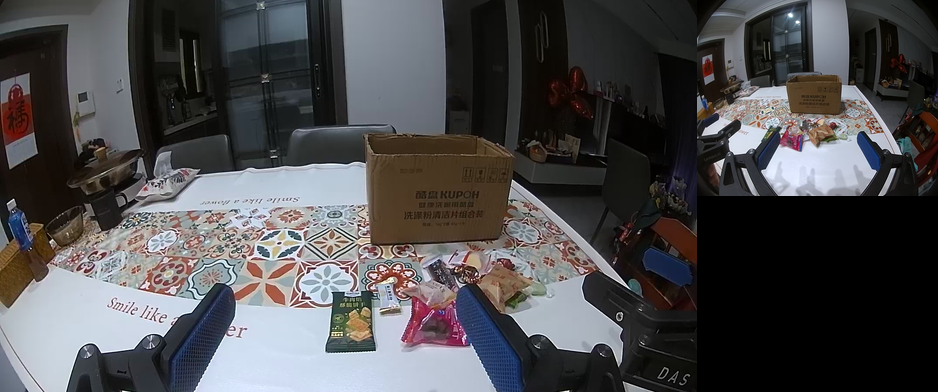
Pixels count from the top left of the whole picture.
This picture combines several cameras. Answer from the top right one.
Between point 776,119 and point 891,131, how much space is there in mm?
1629

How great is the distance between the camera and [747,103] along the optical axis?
22.33 inches

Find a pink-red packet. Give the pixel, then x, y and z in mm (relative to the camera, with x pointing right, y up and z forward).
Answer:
(792,139), at (-79, -109, 262)

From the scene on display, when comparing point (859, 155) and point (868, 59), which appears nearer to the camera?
point (859, 155)

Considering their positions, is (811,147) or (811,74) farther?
(811,74)

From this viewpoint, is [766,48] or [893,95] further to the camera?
[766,48]

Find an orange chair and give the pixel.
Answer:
[923,132]

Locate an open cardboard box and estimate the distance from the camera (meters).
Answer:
[815,96], 0.381 meters

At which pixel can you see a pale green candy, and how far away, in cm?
(843, 136), 28.9 cm

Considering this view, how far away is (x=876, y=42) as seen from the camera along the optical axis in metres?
1.893

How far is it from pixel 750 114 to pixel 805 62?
1360 mm

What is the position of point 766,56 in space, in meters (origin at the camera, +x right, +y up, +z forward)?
(-2.142, 1.934, 2.960)

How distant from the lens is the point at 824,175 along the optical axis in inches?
7.26

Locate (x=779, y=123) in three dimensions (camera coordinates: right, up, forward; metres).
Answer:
(-0.173, -0.084, 0.375)

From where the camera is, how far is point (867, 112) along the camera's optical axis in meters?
0.415

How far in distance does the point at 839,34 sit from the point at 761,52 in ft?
9.072

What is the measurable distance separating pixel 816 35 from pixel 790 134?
1.513 m

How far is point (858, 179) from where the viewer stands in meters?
0.162

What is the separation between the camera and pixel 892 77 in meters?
1.929

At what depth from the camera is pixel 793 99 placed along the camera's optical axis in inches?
15.69

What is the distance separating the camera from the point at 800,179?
0.174 meters

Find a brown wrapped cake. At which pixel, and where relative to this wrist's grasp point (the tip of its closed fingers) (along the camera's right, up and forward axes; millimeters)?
[821, 133], offset (7, -53, 141)

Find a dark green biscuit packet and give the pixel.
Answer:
(771, 132)
